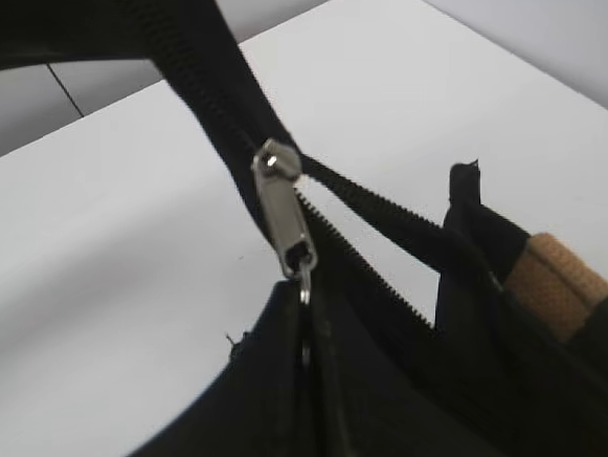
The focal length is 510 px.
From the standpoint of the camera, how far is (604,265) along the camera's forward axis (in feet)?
1.095

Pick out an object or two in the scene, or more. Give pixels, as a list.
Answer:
- zipper (393, 226)

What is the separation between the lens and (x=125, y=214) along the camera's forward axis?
442 mm

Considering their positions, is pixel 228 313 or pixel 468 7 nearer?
pixel 228 313

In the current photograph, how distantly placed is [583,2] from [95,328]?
0.450m

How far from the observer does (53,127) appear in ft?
1.916

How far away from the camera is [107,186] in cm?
46.6

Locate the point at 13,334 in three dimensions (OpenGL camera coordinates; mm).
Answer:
(-218, -80, -395)

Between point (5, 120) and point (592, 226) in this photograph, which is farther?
point (5, 120)

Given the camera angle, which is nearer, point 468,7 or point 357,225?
point 357,225

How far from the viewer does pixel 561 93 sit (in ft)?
1.409

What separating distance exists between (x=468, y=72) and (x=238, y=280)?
28.1 cm

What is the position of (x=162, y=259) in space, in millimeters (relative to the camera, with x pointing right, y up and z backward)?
(-111, -24, -407)

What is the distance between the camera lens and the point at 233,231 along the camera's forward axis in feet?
1.340

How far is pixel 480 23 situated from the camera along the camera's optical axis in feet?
1.685

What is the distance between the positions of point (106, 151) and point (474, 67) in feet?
1.159

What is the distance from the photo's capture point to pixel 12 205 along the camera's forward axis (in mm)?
476

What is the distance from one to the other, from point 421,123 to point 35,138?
1.396ft
